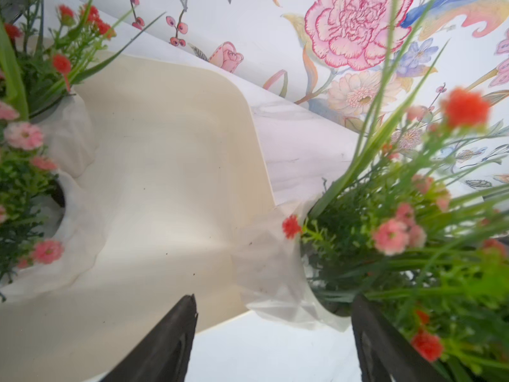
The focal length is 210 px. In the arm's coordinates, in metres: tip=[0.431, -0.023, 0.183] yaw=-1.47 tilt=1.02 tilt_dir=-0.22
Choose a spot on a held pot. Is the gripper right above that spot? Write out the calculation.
Held pot: pixel (277, 280)
Going straight down, the gripper lands at: (203, 306)
Offset right in the image ≈ 0.017 m
Offset up in the image ≈ 0.013 m
Image right, in the arm's axes = (cos(yaw), sin(yaw)) = (cos(-1.47), sin(-1.47)) = (0.101, -0.995)
Image up, in the arm's axes = (-sin(yaw), cos(yaw)) = (0.995, 0.101)
Move = offset right * image right + offset up * image up = 0.017 * (0.101, -0.995) + 0.013 * (0.995, 0.101) = (0.015, -0.016) m
Target = tip + move = (0.431, -0.023) + (0.015, -0.016) = (0.446, -0.039) m
Length of the move = sqrt(0.015^2 + (-0.016)^2) = 0.022 m
Lined up (within 0.02 m)? 0.022 >= 0.02, so no
